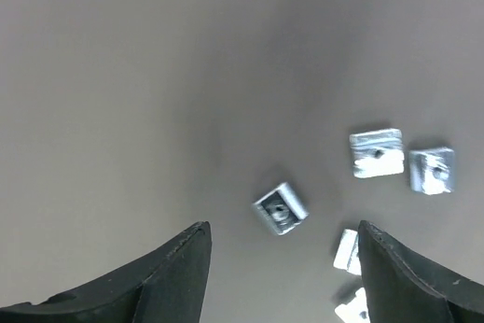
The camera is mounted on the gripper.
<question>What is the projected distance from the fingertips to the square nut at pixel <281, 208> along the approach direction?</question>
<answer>16 mm.</answer>
